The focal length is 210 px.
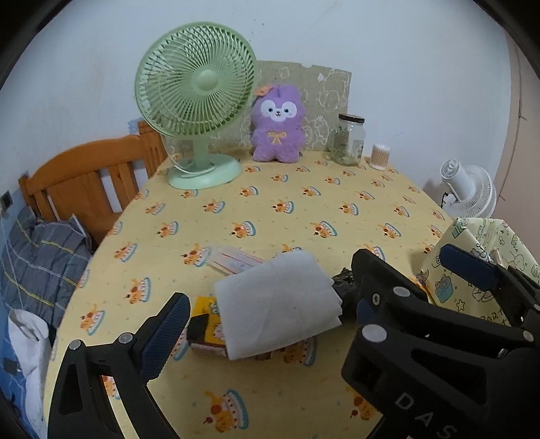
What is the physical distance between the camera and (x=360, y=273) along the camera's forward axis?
0.101 metres

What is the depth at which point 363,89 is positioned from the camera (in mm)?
481

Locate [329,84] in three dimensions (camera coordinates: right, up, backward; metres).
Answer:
(0.168, 0.444, -0.476)

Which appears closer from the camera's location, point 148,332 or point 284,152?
point 148,332

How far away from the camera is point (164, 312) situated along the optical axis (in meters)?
0.086

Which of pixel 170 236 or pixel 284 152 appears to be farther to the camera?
pixel 284 152

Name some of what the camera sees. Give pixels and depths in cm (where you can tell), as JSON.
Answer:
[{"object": "face mask", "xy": [233, 260], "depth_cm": 24.3}, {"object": "folded white cloth", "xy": [277, 304], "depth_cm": 14.4}, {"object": "wooden chair", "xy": [90, 182]}]

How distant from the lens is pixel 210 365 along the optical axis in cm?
15.1

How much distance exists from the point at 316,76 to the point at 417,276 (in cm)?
56.7

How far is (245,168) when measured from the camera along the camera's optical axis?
48.1cm

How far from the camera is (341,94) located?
0.495m

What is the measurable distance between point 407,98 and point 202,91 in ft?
2.189

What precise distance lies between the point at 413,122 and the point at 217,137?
681 mm

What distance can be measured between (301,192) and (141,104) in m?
0.324

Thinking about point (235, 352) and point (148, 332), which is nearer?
point (148, 332)

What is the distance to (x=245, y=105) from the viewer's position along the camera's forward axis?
34.0 cm

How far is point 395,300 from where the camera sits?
2.46 inches

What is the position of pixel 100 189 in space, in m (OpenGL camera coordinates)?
(-0.647, 0.173, -0.567)
